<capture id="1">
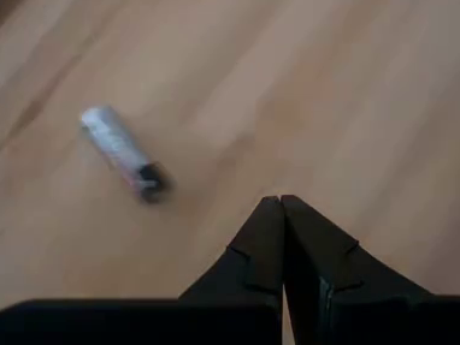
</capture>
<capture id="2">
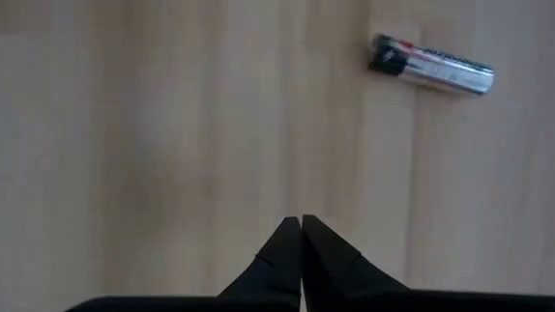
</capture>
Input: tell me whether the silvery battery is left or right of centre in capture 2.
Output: Right
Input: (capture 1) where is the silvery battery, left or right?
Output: Left
